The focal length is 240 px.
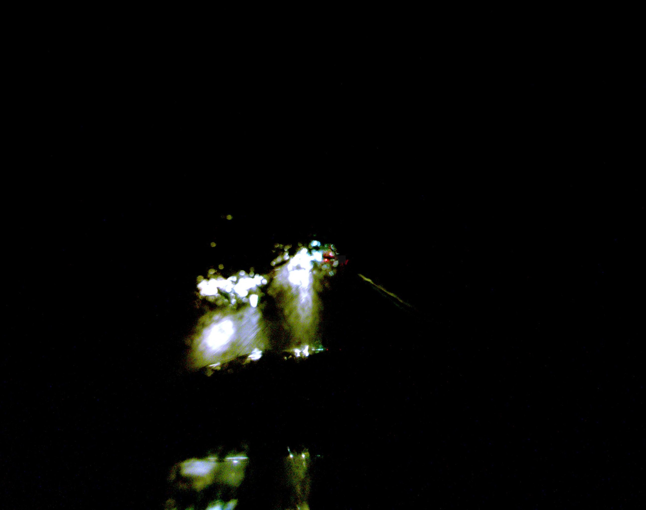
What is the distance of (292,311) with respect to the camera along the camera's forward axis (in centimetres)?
675

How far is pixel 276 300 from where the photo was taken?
8.29 m

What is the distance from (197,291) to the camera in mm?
10549

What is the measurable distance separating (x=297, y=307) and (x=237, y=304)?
2.95 metres

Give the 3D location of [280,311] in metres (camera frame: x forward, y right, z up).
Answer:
(6.64, -1.29, -1.57)

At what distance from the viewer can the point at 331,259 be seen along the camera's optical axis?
27088 mm

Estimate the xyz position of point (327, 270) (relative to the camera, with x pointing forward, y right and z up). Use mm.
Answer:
(27095, -28, -1877)

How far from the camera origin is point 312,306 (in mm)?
7309

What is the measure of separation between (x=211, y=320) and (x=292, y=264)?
79.0 ft

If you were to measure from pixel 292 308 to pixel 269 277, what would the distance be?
10.8ft

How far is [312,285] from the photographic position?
40.1ft

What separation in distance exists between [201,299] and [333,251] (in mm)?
19088

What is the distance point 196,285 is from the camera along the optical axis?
11.8m

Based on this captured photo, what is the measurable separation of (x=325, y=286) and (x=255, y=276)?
3.68 metres

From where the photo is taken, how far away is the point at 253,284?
9.16 meters

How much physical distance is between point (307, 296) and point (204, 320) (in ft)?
12.8

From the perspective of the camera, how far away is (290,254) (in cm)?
4094

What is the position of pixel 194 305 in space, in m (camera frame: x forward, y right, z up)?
(7.88, -4.34, -1.66)
